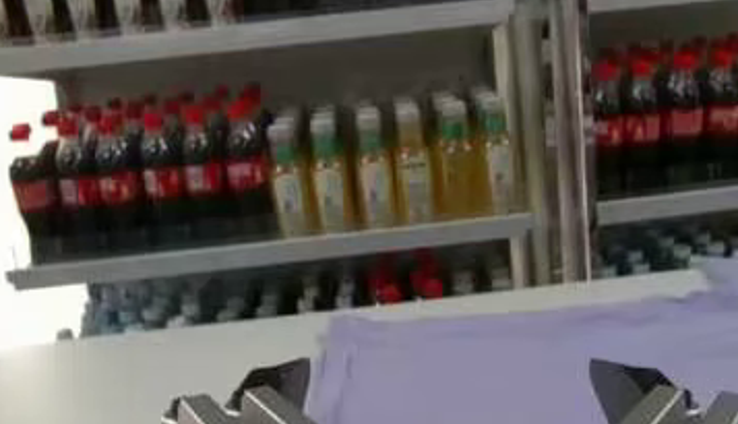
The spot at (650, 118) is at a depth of 114cm.
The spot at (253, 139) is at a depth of 116cm.
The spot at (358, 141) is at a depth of 118cm.
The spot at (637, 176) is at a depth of 117cm.
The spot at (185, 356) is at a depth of 58cm.
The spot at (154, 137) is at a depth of 116cm.
